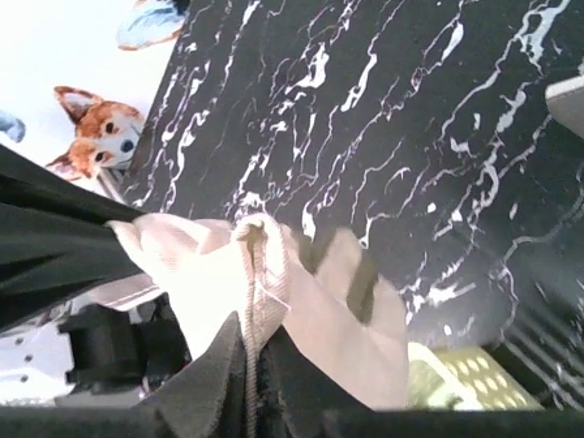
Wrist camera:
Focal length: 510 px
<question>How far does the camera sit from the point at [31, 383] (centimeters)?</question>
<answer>The point at [31, 383] sits about 43.4 cm away.</answer>
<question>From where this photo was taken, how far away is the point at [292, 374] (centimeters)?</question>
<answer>Somewhere near 9.2 cm.</answer>
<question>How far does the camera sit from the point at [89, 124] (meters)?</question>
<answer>The depth is 0.705 m.</answer>
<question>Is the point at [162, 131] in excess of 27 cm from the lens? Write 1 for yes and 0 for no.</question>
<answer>1</answer>
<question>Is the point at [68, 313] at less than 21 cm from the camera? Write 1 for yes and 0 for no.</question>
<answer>0</answer>
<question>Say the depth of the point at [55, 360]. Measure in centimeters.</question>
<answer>44.6 cm.</answer>
